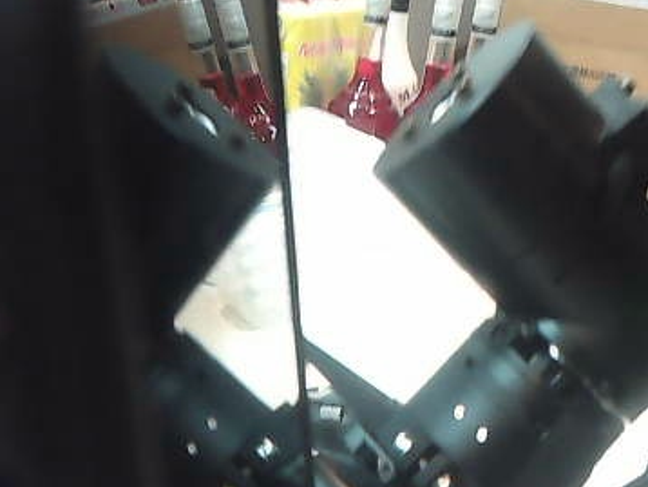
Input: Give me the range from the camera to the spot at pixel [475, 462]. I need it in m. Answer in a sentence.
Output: The distance between the lens and the spot at pixel [475, 462] is 0.234 m.
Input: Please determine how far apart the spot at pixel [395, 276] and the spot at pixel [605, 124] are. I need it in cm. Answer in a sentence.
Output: The Euclidean distance from the spot at pixel [395, 276] to the spot at pixel [605, 124] measures 56.7 cm.
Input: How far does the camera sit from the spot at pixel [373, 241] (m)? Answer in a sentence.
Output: Seen from the camera, the spot at pixel [373, 241] lies at a depth of 0.781 m.
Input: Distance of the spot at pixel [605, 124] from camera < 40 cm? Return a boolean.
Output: True
